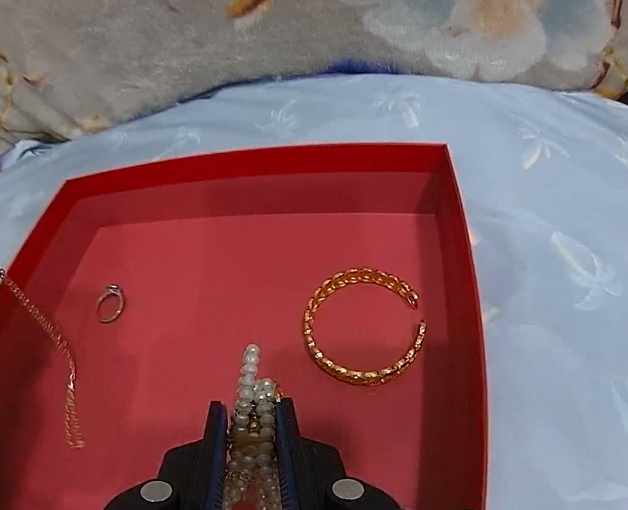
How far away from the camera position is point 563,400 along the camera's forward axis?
5.75 inches

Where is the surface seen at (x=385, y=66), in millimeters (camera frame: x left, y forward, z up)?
(-67, 321, 167)

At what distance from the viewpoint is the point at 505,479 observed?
129 millimetres

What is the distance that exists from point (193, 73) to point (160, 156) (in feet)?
0.373

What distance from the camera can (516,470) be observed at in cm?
13.1

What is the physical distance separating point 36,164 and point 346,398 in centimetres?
40.0

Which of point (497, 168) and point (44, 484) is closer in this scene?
point (44, 484)

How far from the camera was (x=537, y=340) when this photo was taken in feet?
0.545

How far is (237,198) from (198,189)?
0.024m

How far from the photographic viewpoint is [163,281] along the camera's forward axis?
221 millimetres

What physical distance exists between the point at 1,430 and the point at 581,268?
0.341 meters

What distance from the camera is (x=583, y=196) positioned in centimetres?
20.6

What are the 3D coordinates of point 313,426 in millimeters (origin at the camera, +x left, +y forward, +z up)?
(-1, 157, -71)

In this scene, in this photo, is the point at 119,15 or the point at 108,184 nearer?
the point at 108,184

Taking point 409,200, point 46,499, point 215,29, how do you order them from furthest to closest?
1. point 215,29
2. point 409,200
3. point 46,499

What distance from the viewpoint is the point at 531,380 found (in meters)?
0.155

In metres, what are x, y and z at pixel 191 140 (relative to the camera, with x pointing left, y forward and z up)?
(0.094, 0.298, 0.094)

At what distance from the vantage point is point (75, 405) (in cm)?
17.3

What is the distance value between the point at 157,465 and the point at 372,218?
0.173 m

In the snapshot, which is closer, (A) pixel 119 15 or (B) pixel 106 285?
(B) pixel 106 285

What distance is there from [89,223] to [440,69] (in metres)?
0.311

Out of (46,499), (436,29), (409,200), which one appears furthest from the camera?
(436,29)

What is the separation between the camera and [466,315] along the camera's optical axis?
0.143 meters
